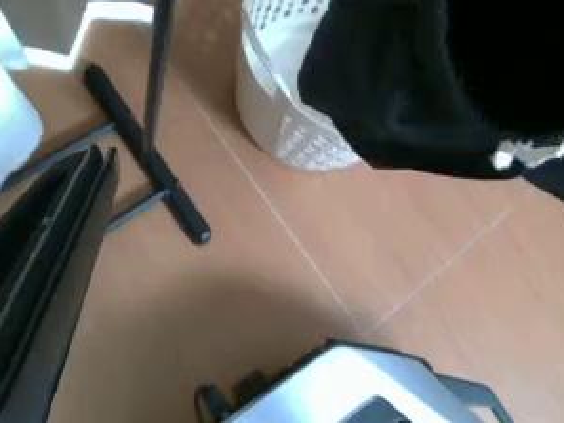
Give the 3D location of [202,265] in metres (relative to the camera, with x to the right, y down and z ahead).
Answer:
(-0.156, 0.108, 1.252)

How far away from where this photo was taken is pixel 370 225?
1.349 m

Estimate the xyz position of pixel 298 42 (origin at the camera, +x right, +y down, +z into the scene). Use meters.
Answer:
(0.036, -0.361, 1.318)

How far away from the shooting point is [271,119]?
1.153 metres

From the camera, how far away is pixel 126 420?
1.157 meters

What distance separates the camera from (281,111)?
3.610ft

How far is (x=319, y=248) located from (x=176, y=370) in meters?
0.376

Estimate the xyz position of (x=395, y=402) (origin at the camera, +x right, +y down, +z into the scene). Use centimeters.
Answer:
(17.9, 30.0, 98.0)

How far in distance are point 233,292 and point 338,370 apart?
0.328 meters

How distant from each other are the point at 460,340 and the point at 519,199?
0.369 metres

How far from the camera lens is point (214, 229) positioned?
1270 mm

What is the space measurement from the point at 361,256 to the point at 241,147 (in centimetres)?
34.4

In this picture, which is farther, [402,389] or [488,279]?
[488,279]

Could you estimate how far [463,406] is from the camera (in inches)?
38.92

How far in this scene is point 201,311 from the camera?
4.038 feet

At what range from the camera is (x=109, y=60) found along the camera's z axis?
4.146 ft

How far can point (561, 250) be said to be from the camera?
1.427m

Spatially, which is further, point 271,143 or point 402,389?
point 271,143

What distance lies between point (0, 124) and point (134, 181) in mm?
502

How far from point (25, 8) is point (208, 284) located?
59.8 cm
